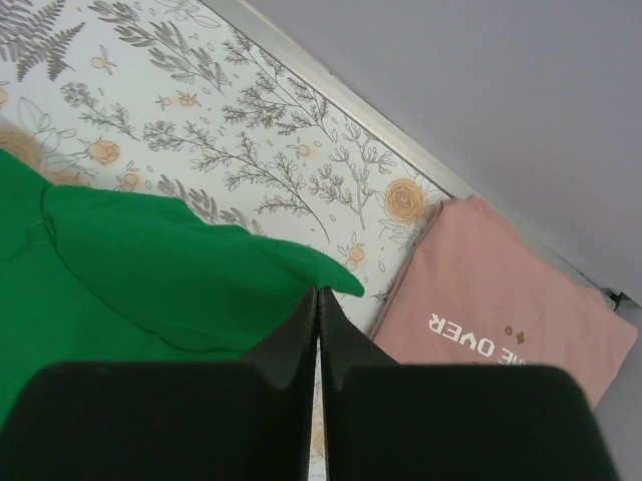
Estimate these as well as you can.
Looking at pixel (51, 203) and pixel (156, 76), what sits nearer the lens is pixel (51, 203).
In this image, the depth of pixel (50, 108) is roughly 266 mm.
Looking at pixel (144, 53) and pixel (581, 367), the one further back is pixel (581, 367).
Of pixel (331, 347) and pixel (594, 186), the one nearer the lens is pixel (331, 347).
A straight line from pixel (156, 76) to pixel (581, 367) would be 426 mm long.
